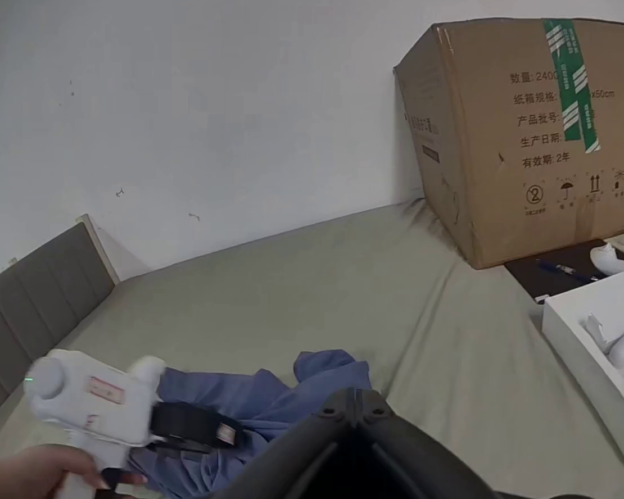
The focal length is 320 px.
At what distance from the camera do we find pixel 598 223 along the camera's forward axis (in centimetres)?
52.1

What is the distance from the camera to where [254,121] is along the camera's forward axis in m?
1.134

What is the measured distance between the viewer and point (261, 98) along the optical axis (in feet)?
3.596

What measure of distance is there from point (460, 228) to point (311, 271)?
397 millimetres

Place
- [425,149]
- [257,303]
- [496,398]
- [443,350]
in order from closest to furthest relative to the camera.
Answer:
1. [496,398]
2. [443,350]
3. [257,303]
4. [425,149]

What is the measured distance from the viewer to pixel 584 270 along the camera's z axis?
18.16 inches

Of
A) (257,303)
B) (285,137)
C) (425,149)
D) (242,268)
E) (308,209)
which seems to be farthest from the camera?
(308,209)

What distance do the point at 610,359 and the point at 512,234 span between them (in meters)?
0.374

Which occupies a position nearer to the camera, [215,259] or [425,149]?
[425,149]

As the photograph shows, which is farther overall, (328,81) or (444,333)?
(328,81)

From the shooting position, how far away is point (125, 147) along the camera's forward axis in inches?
47.95

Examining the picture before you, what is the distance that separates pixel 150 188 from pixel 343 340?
114.0 cm

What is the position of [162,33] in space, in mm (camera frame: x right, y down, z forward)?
(-624, -857, 1014)

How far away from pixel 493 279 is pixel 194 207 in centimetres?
115.0

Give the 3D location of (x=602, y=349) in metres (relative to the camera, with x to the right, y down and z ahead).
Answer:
(0.341, 0.119, 0.259)

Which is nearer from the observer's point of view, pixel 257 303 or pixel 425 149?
pixel 257 303

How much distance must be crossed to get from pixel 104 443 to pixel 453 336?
0.493m

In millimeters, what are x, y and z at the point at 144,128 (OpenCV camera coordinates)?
(-713, -501, 1178)

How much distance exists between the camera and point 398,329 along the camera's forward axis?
52.3 cm

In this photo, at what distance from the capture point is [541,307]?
1.437 ft

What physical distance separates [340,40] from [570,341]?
3.683 ft

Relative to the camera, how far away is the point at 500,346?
40.3cm

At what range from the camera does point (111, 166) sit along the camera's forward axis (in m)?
1.256
